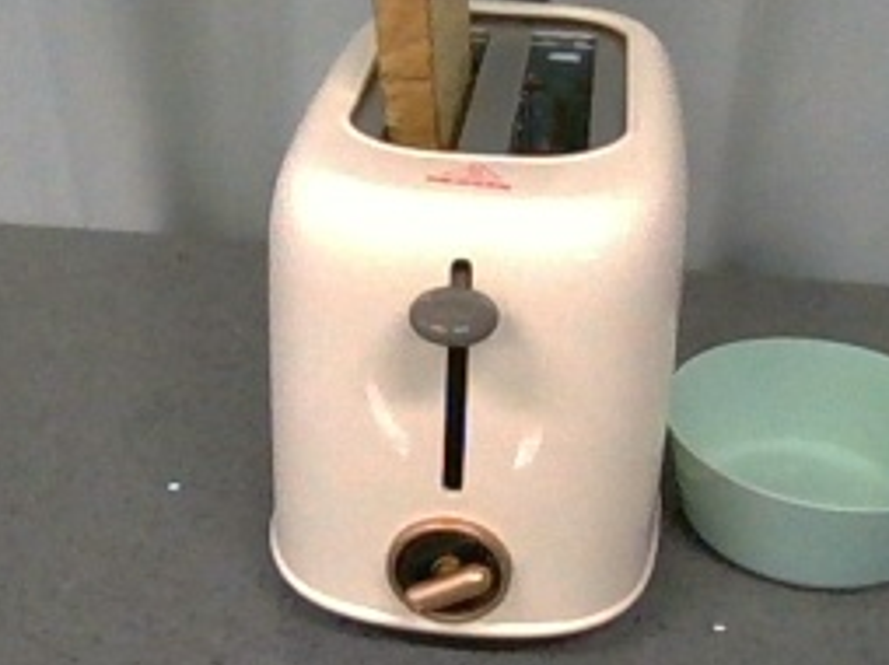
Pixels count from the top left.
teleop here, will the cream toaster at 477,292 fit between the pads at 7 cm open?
No
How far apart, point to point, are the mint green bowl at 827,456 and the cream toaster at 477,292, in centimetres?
Close to 25.0 cm.
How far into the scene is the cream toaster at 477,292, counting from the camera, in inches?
Its depth is about 14.8 in.
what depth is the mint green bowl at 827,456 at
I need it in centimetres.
That's 56.9 cm.
